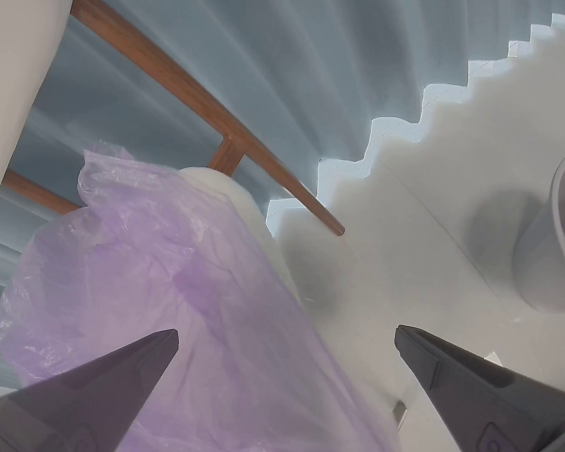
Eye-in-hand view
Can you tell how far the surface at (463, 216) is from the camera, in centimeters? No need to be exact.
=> Somewhere near 44 cm.
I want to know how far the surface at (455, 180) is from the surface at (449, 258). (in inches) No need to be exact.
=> 8 in
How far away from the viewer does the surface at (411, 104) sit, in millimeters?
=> Estimated at 503 mm.
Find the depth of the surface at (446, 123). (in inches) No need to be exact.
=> The camera is 21 in from the surface at (446, 123).
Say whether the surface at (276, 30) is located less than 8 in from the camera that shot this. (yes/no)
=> No.
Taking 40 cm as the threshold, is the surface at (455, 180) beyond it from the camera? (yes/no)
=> Yes.
